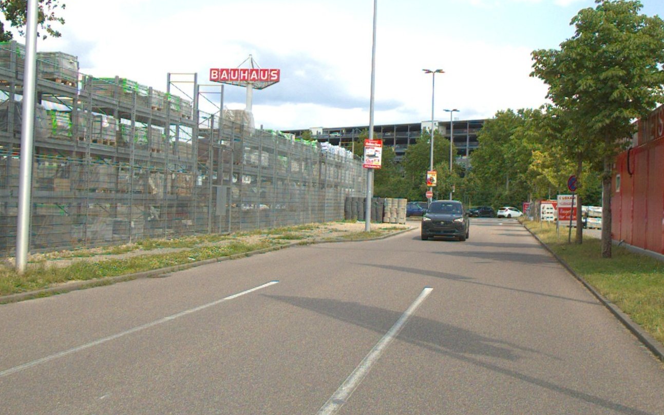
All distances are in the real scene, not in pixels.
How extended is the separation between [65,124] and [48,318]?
11.2 m

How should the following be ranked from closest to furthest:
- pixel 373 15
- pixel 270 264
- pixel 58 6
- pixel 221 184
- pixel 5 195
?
pixel 5 195 → pixel 270 264 → pixel 58 6 → pixel 221 184 → pixel 373 15

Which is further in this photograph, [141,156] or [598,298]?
[141,156]

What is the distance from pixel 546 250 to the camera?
1093 inches

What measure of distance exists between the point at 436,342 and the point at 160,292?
595 cm

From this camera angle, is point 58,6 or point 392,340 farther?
point 58,6

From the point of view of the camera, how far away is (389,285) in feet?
49.9

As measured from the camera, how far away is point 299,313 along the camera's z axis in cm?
1120

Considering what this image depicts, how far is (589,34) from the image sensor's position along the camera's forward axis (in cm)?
2107

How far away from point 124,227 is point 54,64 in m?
5.94

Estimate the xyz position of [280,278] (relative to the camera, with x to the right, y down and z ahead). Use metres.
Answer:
(-1.02, 1.32, 16.42)

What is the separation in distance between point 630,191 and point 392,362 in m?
19.0

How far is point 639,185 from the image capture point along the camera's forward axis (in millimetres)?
23429

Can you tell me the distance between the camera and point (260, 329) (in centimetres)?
1001

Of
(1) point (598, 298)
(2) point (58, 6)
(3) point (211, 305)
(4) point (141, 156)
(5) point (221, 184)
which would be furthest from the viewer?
(5) point (221, 184)

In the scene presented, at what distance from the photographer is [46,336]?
9.08 m

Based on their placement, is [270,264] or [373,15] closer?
[270,264]

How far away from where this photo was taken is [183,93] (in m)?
29.3

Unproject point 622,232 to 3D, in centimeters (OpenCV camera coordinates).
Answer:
(929, 76, 2658)

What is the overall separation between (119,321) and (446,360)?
169 inches

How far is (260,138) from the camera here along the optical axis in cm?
3526

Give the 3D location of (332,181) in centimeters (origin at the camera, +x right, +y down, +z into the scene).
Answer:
(0, -155, 5101)

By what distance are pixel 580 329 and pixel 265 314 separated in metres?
4.06
